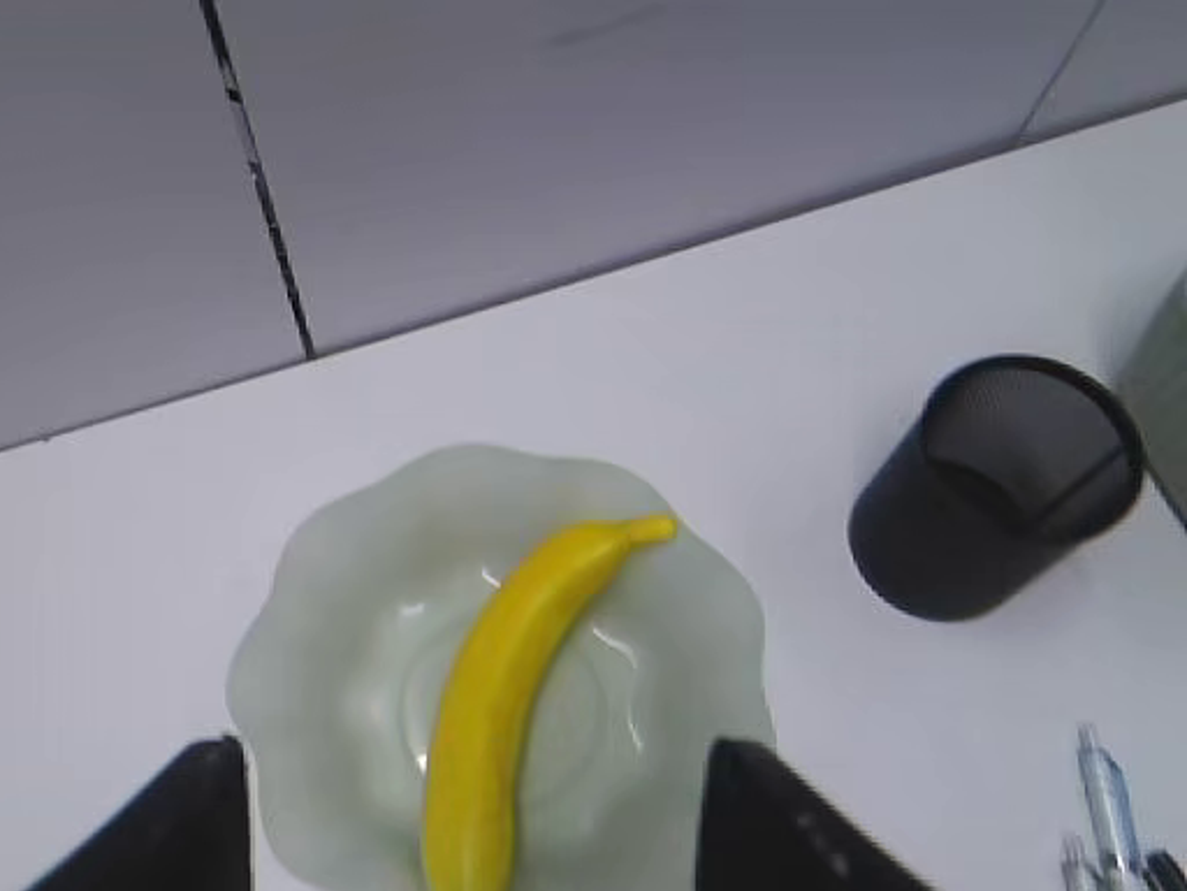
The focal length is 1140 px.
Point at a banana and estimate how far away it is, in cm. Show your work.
Pixel: (501, 699)
Endpoints: (429, 885), (601, 520)
Size in the image = √((601 - 429)² + (885 - 520)²) = 403 px
Actual size ≈ 16.4 cm
Depth = focal length × actual size / size in the image = 1140 × 16.4 / 403 = 46.4 cm
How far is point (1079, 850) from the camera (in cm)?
47.8
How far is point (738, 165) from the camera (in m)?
0.56
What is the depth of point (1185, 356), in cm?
47.3
